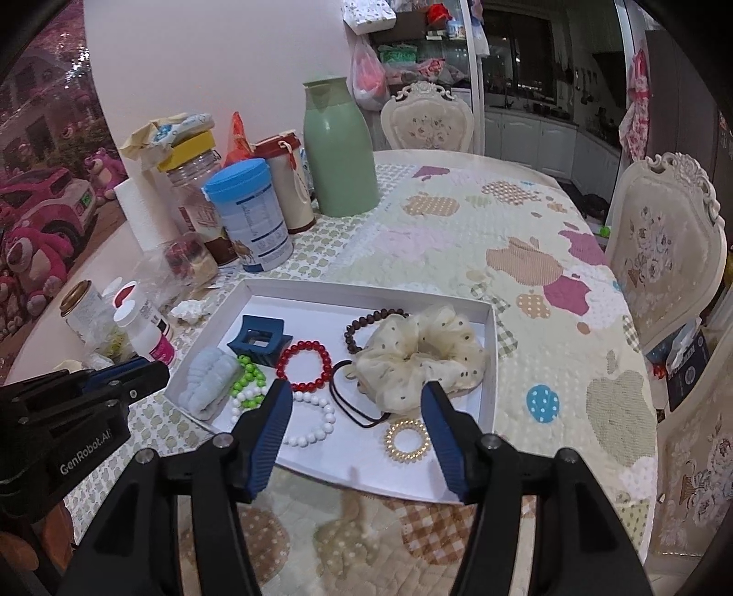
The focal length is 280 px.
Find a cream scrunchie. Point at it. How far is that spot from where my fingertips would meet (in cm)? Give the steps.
Where the fingertips would meet: at (355, 390), depth ~ 12.9 cm
Cream scrunchie: at (434, 344), depth ~ 25.8 cm
Ahead = object depth - fingertip depth = 25.8 - 12.9 = 12.9 cm
Right of the fingertips ~ 7.5 cm
Down from the fingertips ~ -0.7 cm
Straight-line distance = sqrt(ahead**2 + right**2 + down**2) = sqrt(12.9**2 + 7.5**2 + (-0.7)**2) = 14.9 cm
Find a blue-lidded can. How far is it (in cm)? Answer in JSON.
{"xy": [243, 195], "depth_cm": 35.7}
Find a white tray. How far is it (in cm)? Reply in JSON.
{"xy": [352, 458], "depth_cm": 22.6}
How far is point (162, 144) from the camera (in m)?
0.295
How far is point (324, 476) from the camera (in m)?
0.202
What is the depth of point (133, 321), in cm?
27.6
